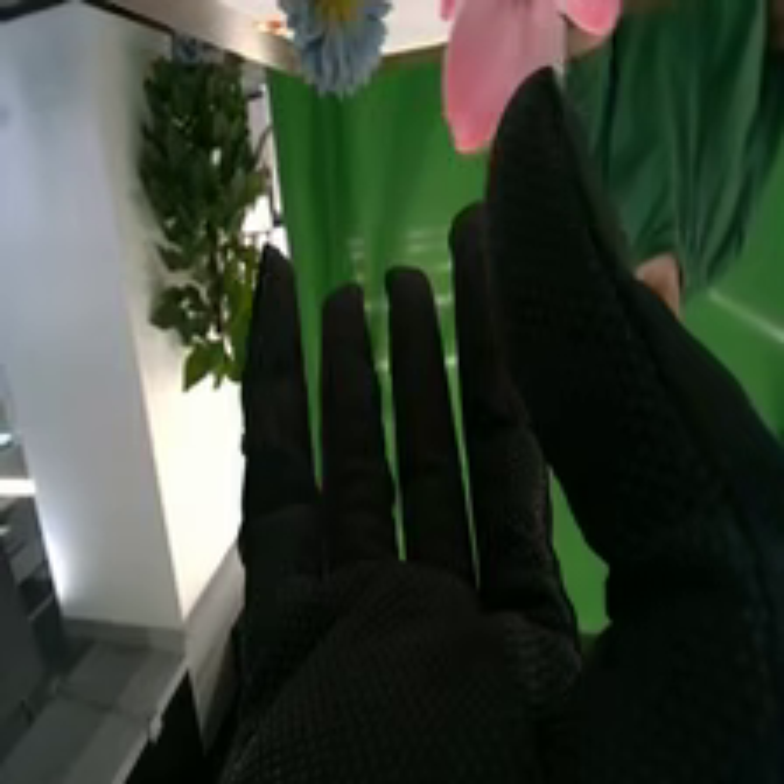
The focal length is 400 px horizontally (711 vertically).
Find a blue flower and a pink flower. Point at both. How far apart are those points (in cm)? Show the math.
Blue flower: at (337, 43), depth ≈ 13.2 cm
Pink flower: at (495, 47), depth ≈ 15.6 cm
Difference in the image plane ≈ 6.0 cm
Depth difference = 15.6 - 13.2 = 2.4 cm
Total distance = √(difference in the image plane² + depth difference²) = √(6.0² + 2.4²) = 6.5 cm
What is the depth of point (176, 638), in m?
2.59
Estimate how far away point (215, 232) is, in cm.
256.5
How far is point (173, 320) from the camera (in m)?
2.49
